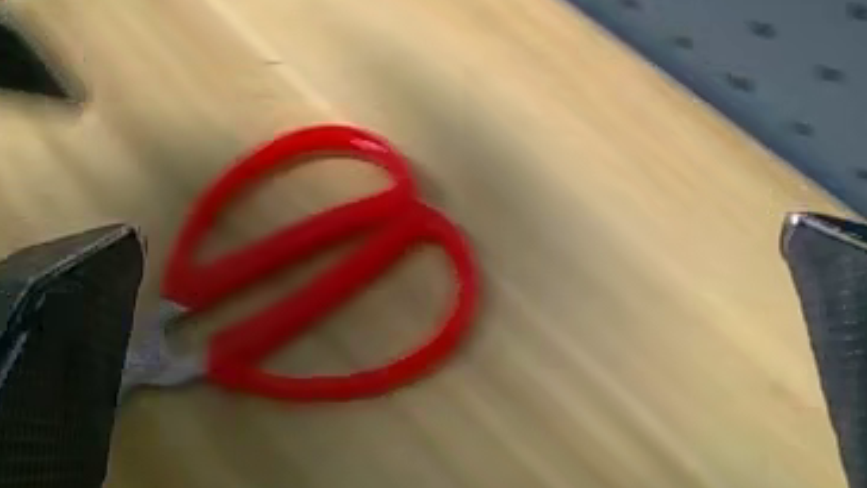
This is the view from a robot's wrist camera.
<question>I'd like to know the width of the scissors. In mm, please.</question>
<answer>The breadth of the scissors is about 89 mm.</answer>
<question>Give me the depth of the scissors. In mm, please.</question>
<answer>The camera sees the scissors at a depth of 285 mm.</answer>
